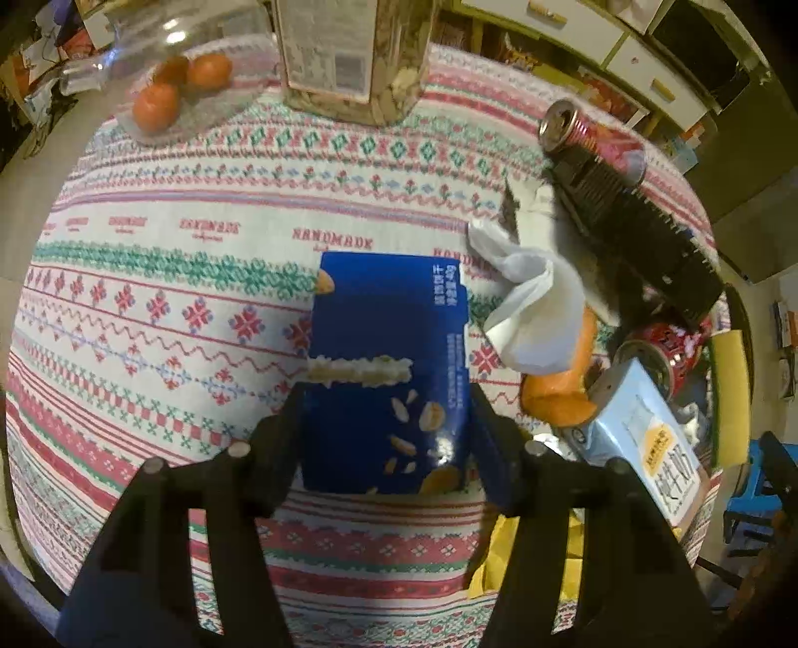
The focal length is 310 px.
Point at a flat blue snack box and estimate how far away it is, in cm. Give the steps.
Position in the image: (389, 349)
Endpoints: (307, 370), (469, 379)
Size in pixels = √((469 − 307)² + (379 − 370)²) = 162 px
Real size ≈ 5.7 cm
Depth = focal length × real size ÷ size in pixels = 310 × 5.7 ÷ 162 = 10.9 cm
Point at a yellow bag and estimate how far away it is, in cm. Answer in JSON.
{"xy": [498, 558], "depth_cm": 10.1}
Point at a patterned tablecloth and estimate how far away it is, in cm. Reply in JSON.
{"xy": [175, 299], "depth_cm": 13.0}
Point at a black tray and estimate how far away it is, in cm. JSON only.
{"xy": [639, 240], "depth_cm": 9.8}
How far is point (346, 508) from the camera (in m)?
0.114
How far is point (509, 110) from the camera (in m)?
0.188
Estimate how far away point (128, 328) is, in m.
0.122
